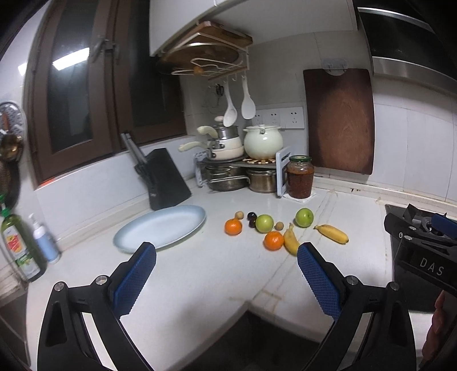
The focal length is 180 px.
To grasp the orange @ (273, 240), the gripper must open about 4.7 centimetres.
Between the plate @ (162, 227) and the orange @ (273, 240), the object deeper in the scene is the plate.
